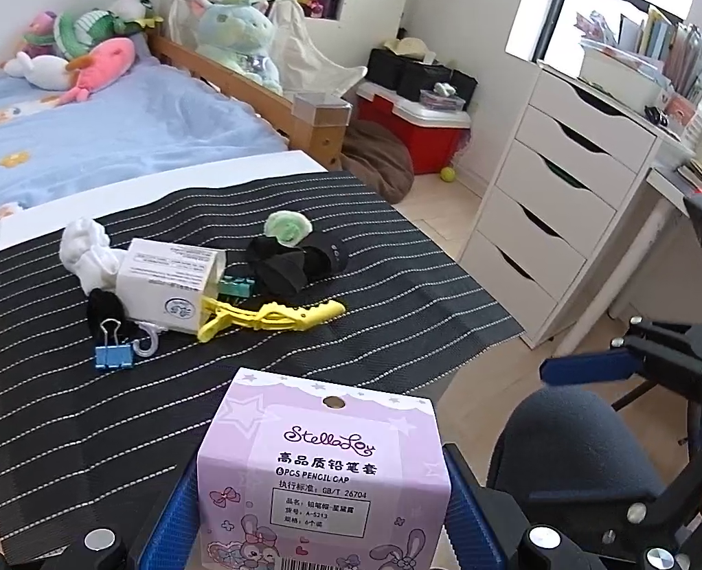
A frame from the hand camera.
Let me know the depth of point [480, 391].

957 millimetres

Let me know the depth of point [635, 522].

101 millimetres

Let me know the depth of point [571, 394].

319 millimetres

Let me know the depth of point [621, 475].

241 millimetres

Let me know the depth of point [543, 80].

867 millimetres

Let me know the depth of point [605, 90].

830 millimetres

